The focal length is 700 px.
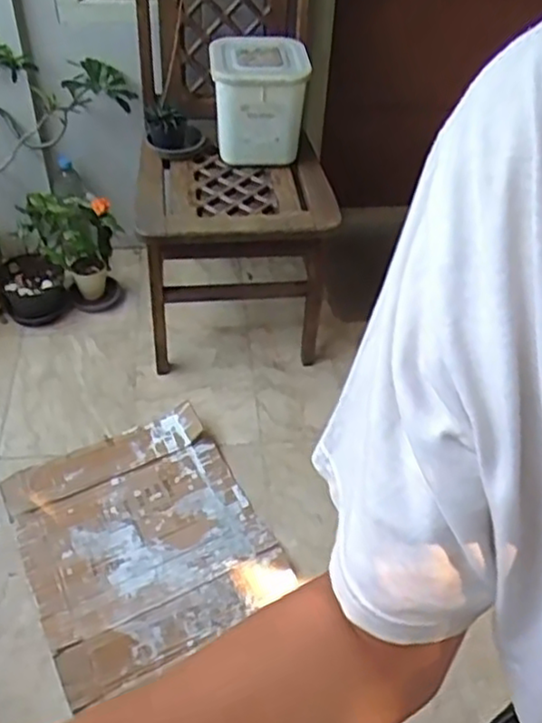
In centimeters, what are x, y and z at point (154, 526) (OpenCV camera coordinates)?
(-24.8, 35.1, 151.2)

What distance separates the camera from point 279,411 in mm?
1762

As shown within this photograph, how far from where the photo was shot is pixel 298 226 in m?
1.495

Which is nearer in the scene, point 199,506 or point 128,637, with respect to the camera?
point 128,637

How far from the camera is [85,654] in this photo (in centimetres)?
130.6

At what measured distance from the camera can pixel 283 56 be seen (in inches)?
60.37

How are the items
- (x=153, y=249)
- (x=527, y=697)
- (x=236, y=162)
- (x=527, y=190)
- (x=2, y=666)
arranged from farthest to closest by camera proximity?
1. (x=236, y=162)
2. (x=153, y=249)
3. (x=2, y=666)
4. (x=527, y=697)
5. (x=527, y=190)

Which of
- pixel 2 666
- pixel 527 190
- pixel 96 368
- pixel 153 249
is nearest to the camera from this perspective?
pixel 527 190

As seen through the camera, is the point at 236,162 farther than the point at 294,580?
Yes

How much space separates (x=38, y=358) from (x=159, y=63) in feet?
2.614

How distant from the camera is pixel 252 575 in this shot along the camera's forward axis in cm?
141.8

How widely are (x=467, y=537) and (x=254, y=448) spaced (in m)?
1.417

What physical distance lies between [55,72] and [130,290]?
0.625m

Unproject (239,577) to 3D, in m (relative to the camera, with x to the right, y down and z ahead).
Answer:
(-0.062, 0.428, 1.412)

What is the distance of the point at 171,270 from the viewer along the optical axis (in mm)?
1814

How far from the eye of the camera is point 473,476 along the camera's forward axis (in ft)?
0.873

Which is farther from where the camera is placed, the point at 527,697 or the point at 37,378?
the point at 37,378

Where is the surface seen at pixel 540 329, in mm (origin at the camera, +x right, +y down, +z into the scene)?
(87, -10, 223)

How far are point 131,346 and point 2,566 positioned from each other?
0.663 metres

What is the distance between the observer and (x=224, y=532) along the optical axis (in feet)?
4.979

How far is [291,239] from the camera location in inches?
59.71

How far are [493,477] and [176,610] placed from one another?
122.0 centimetres
